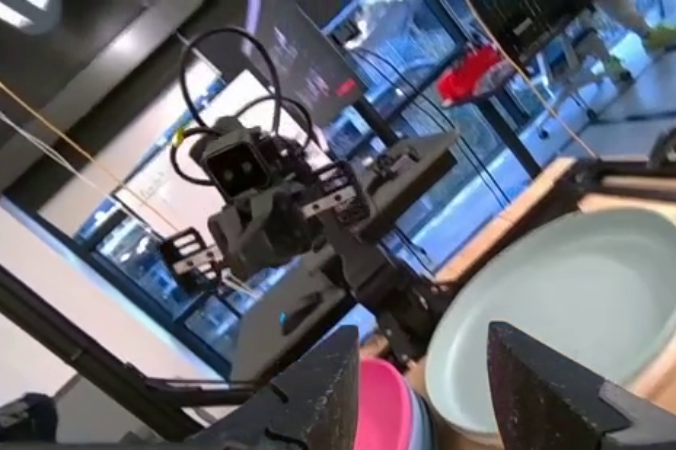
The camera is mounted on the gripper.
Q1. Which way should the camera pan to push the mint plate at x=574, y=315 further from the centre of the view, right or left?
A1. left

Q2. Between the mint plate at x=574, y=315 and the image centre, which has the larger pixel x-coordinate, the object or the centre?
A2. the object

